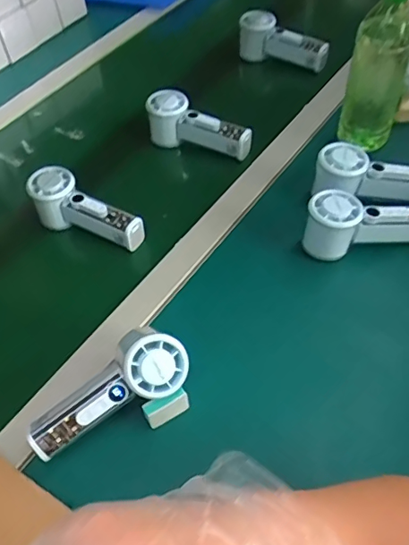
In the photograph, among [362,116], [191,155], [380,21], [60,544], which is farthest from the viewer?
[191,155]

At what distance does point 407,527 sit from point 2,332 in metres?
0.461

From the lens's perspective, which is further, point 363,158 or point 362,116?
point 362,116

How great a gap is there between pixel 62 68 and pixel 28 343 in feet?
1.859

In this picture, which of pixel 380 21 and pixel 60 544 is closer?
pixel 60 544

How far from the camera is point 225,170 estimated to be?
758mm

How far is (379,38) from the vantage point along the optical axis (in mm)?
607

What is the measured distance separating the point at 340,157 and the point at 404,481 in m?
0.374

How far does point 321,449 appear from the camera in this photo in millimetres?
657

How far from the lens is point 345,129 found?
0.693 meters

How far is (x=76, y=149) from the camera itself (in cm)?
79.1

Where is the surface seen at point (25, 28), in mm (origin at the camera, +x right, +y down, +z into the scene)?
(-321, -434, 948)

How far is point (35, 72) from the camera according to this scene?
39.07 inches

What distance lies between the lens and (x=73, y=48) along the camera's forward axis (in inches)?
41.45

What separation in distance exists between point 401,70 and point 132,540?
63.1 centimetres

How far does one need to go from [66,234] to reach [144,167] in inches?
6.96

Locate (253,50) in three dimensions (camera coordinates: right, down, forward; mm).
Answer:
(80, -361, 877)

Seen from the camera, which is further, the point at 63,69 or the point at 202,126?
the point at 63,69

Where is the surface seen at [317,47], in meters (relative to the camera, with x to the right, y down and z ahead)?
(0.170, -0.337, 0.813)

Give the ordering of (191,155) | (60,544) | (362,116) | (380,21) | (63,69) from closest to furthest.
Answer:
(60,544) < (380,21) < (362,116) < (191,155) < (63,69)

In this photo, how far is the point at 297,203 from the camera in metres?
0.628

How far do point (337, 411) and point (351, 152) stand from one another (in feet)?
1.027

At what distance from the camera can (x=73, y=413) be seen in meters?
0.429
